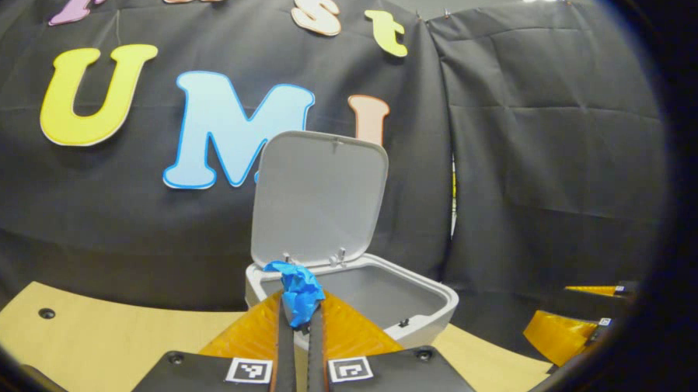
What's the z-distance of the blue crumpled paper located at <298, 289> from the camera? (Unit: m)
0.122 meters

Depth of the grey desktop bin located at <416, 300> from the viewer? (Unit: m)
0.349 meters

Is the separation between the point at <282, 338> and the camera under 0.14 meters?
yes

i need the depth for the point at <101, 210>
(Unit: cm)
36.9 centimeters

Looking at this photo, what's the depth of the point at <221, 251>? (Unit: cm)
57.4 centimeters

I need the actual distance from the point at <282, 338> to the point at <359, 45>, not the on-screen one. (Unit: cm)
106.6 centimeters

